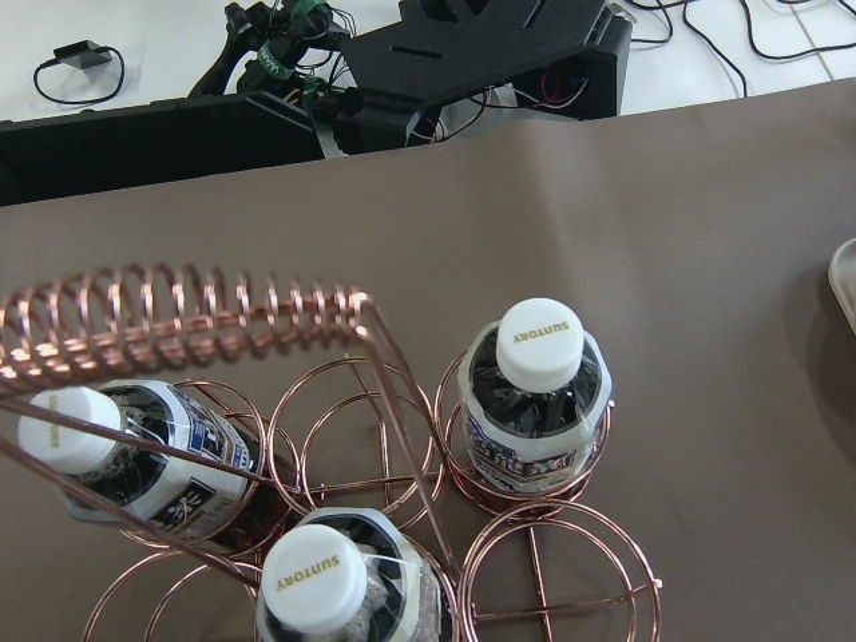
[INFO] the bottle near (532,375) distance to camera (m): 0.220
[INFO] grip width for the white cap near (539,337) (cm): 3.0
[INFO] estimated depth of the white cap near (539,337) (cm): 21.9
